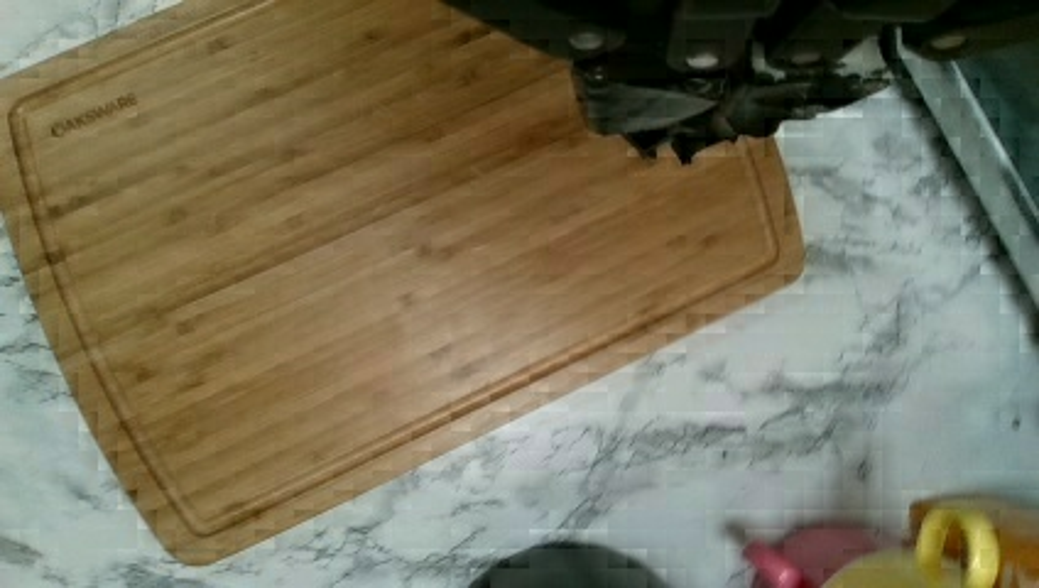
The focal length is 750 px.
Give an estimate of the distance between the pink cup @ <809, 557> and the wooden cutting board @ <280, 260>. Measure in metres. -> 0.337
